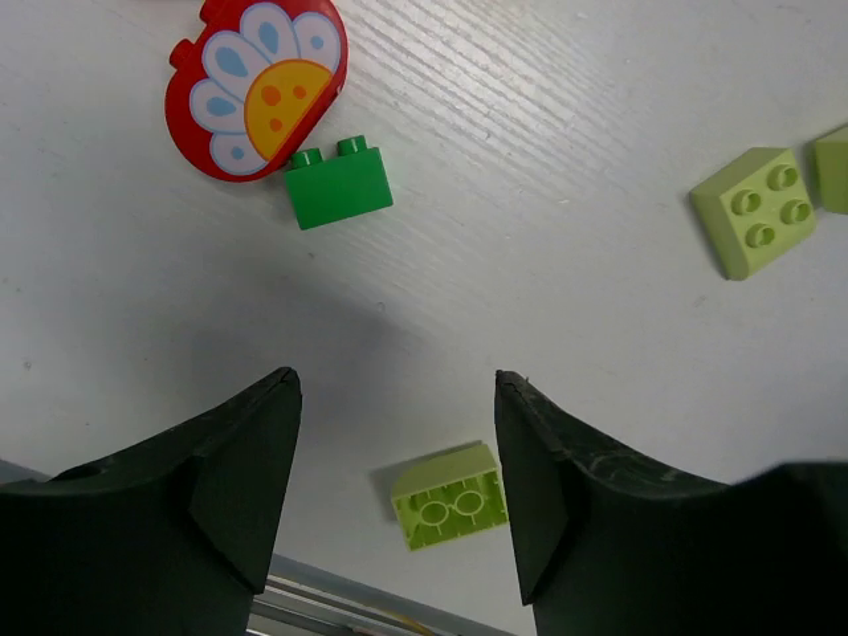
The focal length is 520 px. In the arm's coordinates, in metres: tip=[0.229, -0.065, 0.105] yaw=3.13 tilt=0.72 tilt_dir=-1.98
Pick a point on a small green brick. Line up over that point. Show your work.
Small green brick: pixel (831, 149)
Going straight down, the gripper lands at: (337, 315)
Gap right in the image ≈ 0.252 m
Gap up in the image ≈ 0.078 m
Image right, in the arm's axes = (cos(yaw), sin(yaw)) = (cos(3.13), sin(3.13)) = (-1.000, 0.012)
Image up, in the arm's axes = (-sin(yaw), cos(yaw)) = (-0.012, -1.000)
Move = gap right × image right + gap up × image up = 0.252 × (-1.000, 0.012) + 0.078 × (-0.012, -1.000) = (-0.253, -0.075) m
New position = tip + move = (0.229, -0.065) + (-0.253, -0.075) = (-0.024, -0.140) m
Distance to move = √((-0.253)² + (-0.075)²) = 0.264 m
Lined up to begin with (within 0.02 m)? 0.264 ≥ 0.02, so no
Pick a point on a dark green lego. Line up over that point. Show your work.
Dark green lego: pixel (346, 186)
Going straight down, the gripper lands at: (337, 315)
Gap right in the image ≈ -0.001 m
Gap up in the image ≈ 0.056 m
Image right, in the arm's axes = (cos(yaw), sin(yaw)) = (cos(3.13), sin(3.13)) = (-1.000, 0.012)
Image up, in the arm's axes = (-sin(yaw), cos(yaw)) = (-0.012, -1.000)
Move = gap right × image right + gap up × image up = -0.001 × (-1.000, 0.012) + 0.056 × (-0.012, -1.000) = (0.000, -0.056) m
New position = tip + move = (0.229, -0.065) + (0.000, -0.056) = (0.229, -0.121) m
Distance to move = √(0.000² + (-0.056)²) = 0.056 m
Lined up to begin with (within 0.02 m)? 0.056 ≥ 0.02, so no
